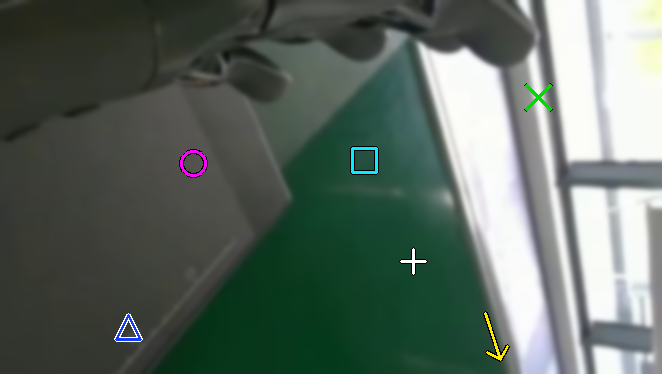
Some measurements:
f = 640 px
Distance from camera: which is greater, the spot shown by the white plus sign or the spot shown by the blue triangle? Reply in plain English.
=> The more distant is the spot shown by the white plus sign.
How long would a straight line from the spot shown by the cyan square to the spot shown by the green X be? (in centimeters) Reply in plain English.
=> I'd say 218.5 cm.
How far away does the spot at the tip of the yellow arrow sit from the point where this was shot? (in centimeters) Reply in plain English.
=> Around 98.7 cm.
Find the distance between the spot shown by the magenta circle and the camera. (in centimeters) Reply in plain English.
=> It's 37.4 cm away.
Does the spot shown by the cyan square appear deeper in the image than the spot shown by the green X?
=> no
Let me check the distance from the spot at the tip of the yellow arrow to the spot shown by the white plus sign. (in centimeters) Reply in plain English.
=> That's roughly 38.4 cm.
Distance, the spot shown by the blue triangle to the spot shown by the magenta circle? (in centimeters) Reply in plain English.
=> Around 9.8 cm.
